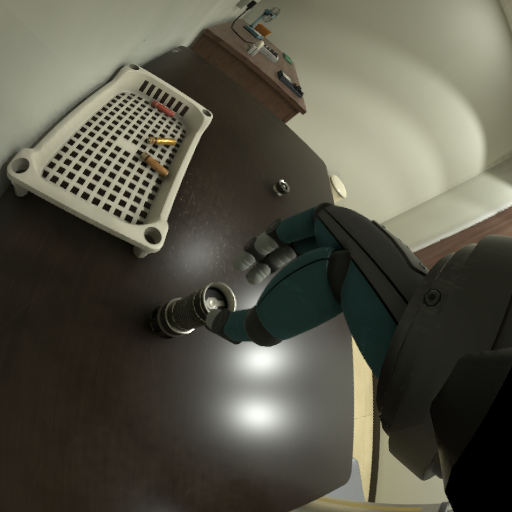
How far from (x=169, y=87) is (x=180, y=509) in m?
0.546

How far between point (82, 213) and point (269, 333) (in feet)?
0.599

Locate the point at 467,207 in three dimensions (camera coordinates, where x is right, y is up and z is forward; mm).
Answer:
(2252, 516, 1920)

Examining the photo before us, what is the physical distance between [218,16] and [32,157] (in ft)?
2.753

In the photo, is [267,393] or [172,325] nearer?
[172,325]

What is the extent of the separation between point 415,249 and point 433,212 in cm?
50.1

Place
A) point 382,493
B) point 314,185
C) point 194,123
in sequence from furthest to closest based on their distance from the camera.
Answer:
point 382,493, point 314,185, point 194,123

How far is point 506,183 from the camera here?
1.568 m

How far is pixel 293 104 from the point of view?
755 millimetres

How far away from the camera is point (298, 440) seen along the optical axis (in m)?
0.279

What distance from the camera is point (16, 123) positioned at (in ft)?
0.381

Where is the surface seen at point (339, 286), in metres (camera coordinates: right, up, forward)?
(0.026, -0.010, 0.074)

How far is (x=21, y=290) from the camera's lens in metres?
0.140

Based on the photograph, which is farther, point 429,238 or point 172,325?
point 429,238

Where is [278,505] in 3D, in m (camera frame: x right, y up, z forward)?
(0.030, -0.332, 0.208)

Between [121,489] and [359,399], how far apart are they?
7.251ft

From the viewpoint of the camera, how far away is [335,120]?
5.857ft

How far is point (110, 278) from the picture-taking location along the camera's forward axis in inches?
8.12

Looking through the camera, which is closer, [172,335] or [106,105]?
[172,335]

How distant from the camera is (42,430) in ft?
0.351

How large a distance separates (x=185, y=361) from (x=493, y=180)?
317.4cm

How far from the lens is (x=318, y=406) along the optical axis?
33.3 centimetres

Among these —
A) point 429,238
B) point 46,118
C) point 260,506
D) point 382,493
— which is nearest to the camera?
point 46,118
